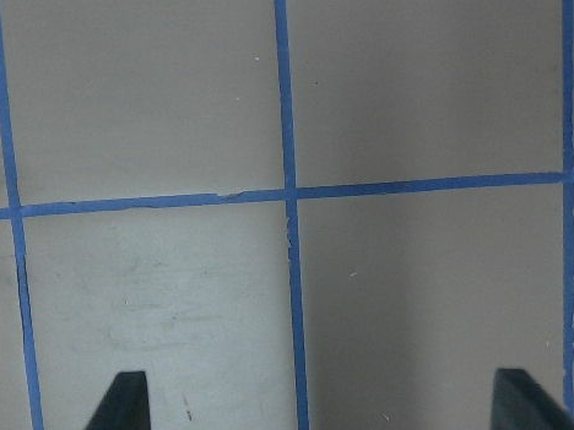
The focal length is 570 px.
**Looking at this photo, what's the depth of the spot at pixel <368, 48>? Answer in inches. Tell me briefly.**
The range from the camera to the spot at pixel <368, 48> is 19.3 inches.

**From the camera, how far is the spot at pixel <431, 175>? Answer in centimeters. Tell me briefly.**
Seen from the camera, the spot at pixel <431, 175> lies at a depth of 49.8 centimeters.

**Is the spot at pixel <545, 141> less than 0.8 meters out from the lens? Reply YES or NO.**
YES

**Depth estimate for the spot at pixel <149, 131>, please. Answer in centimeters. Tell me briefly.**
Measured from the camera, the spot at pixel <149, 131> is 49.2 centimeters away.

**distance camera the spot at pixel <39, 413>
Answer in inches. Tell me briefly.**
The z-distance from the camera to the spot at pixel <39, 413> is 19.9 inches.

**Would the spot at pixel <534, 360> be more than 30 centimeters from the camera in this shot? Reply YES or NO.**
YES

